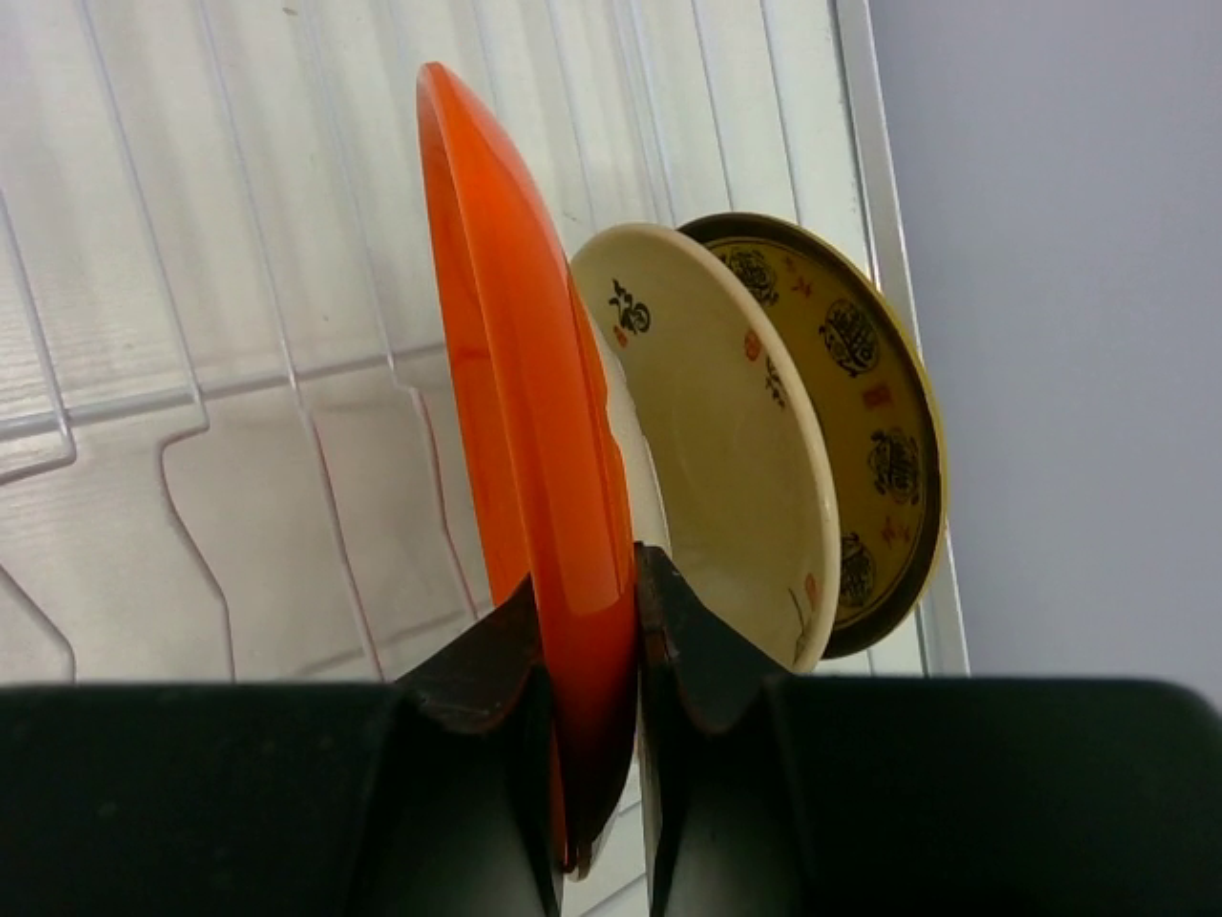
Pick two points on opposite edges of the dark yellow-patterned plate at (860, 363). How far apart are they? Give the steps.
True size ≈ 12.1 cm
Edges: (775, 217), (908, 612)
Apparent size = √((908 - 775)² + (612 - 217)²) = 417 px
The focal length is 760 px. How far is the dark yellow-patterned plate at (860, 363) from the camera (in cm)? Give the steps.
Depth = focal length · true size / apparent size = 760 · 12.1 / 417 = 22.1 cm
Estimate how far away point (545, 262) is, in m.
0.091
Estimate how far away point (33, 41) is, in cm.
21.3
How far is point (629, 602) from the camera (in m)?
0.100
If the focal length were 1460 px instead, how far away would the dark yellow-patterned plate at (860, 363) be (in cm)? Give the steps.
Depth = focal length · true size / apparent size = 1460 · 12.1 / 417 = 42.4 cm
